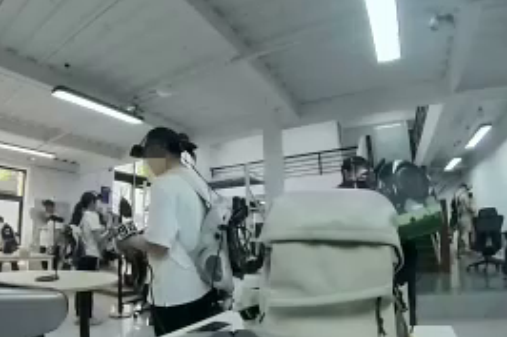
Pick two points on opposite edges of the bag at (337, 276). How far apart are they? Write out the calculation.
Actual size ≈ 24.9 cm
Edges: (263, 276), (393, 276)
Apparent size = 393 - 263 = 130 px
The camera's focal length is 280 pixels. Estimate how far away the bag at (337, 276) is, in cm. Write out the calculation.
Depth = focal length × actual size / apparent size = 280 × 24.9 / 130 = 53.6 cm
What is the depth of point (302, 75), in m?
3.122
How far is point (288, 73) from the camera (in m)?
3.095
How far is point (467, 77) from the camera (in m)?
2.751
